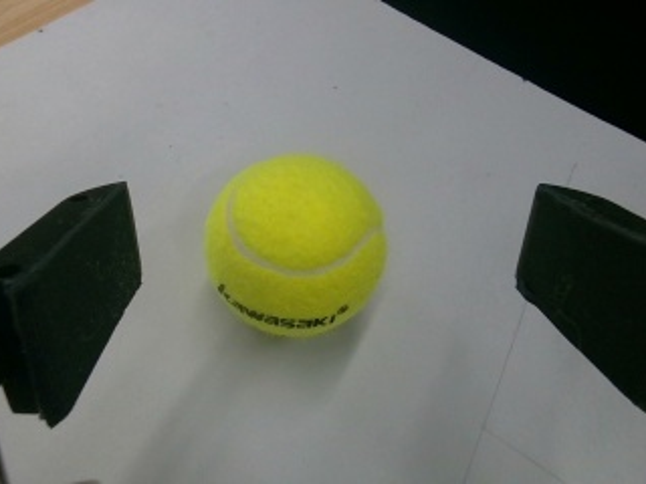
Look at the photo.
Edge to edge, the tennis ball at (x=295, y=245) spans 6.0 cm.
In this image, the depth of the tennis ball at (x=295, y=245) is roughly 13.2 cm.
